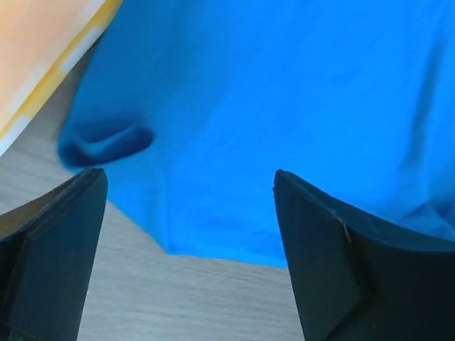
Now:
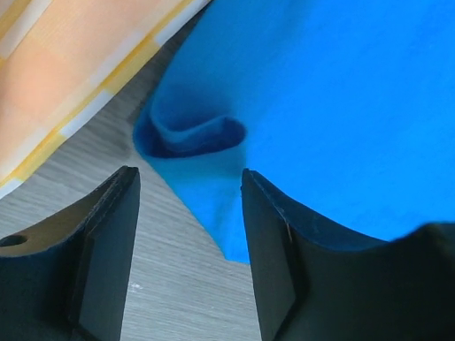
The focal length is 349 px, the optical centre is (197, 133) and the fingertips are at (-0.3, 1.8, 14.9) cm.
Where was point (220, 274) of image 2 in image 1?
[168, 270]
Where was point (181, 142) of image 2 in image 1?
[101, 151]
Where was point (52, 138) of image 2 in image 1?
out of view
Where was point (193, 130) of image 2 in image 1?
[110, 140]
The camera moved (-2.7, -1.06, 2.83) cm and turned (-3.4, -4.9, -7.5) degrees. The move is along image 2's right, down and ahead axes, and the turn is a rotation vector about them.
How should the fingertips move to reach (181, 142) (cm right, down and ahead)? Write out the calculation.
In image 1: (101, 151)
Lens distortion: small
Without the rotation = (101, 151) rotated by (3.4, 4.9, 7.5) degrees = (132, 120)
Disparity in x = 132 - 181 = -49 px
Pixels from centre = 132 - 197 = -65 px
Depth = (focal length * move right - pixels from centre * move ahead) / disparity = (349 * (-2.7) - (-65) * 2.83) / (-49) = (-942.3 - (-183.95)) / (-49) = -758.35 / (-49) = 15.5 cm
Right of the camera = (x - centre x) * depth / focal length = (181 - 197) * 15.5 / 349 = -0.7 cm
Down from the camera = (y - centre y) * depth / focal length = (142 - 133) * 15.5 / 349 = 0.4 cm
Offset = (right, down, depth) - fingertips = (-0.7, 0.4, 15.5) - (-0.3, 1.8, 14.9) = (-0.4, -1.4, 0.6) cm
Would the fingertips close on that exact spot? maybe
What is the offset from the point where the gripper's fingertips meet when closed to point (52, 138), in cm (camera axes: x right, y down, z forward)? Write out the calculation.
In image 1: out of view, so can't triangulate
Estimated depth: about 13.7 cm
Right of the camera = (x - centre x) * depth / focal length = (52 - 197) * 13.7 / 349 = -5.7 cm
Down from the camera = (y - centre y) * depth / focal length = (138 - 133) * 13.7 / 349 = 0.2 cm
Offset = (right, down, depth) - fingertips = (-5.7, 0.2, 13.7) - (-0.3, 1.8, 14.9) = (-5.4, -1.6, -1.2) cm
Would the fingertips close on that exact spot? no
